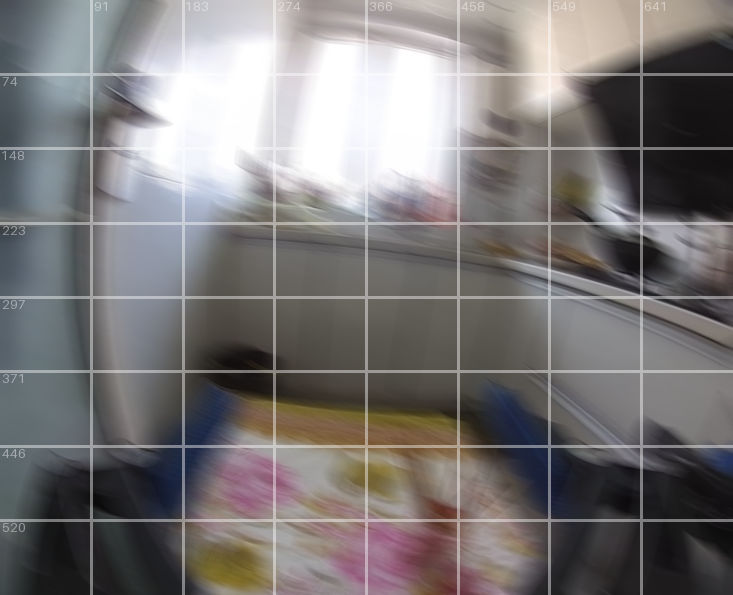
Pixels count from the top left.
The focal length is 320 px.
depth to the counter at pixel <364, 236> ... 1.2 meters
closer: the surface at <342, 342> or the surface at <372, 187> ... the surface at <342, 342>
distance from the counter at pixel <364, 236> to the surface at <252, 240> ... 0.4 meters
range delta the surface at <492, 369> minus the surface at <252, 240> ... 0.2 meters
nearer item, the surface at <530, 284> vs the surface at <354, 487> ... the surface at <354, 487>
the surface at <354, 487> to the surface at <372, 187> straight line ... 1.7 meters
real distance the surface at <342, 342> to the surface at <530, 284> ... 0.8 meters
